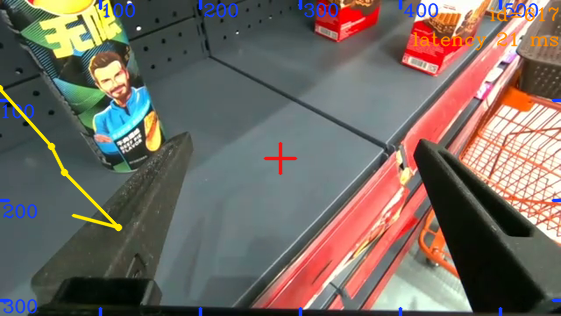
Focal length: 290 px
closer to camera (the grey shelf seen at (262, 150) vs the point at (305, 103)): grey shelf seen at (262, 150)
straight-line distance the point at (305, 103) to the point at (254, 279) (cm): 21.1
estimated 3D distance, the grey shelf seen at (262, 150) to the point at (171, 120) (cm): 12.2
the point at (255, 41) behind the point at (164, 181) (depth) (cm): 35.1
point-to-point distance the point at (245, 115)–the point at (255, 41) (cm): 17.6
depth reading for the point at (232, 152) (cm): 29.7
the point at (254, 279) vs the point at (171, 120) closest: point at (254, 279)
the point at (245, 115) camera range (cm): 33.5
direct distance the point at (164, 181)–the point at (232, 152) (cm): 20.0
